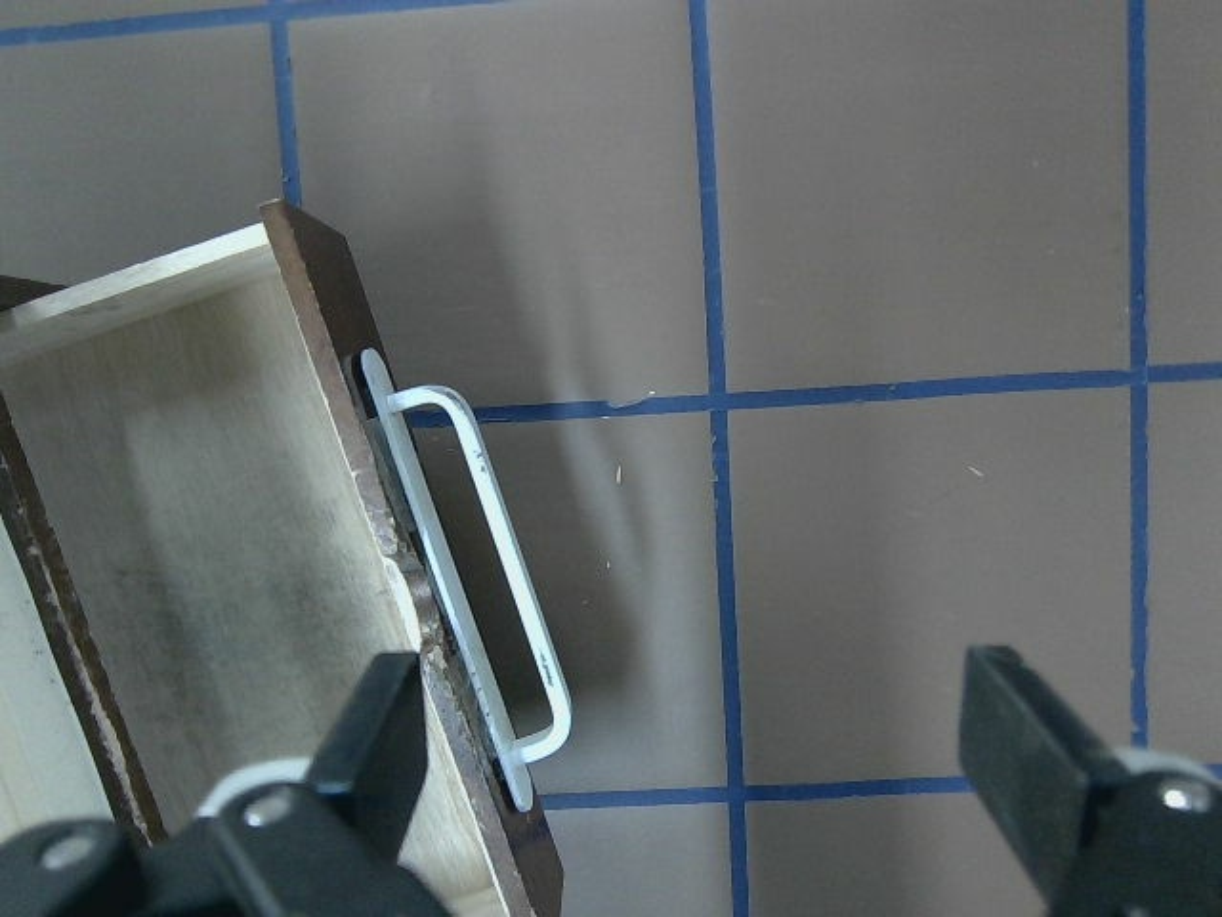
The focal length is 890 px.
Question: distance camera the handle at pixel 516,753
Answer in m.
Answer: Approximately 0.38 m.

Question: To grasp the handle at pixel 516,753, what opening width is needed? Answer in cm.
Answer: It's about 4 cm across.

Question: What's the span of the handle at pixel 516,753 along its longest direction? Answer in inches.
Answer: Roughly 7 in at its longest.

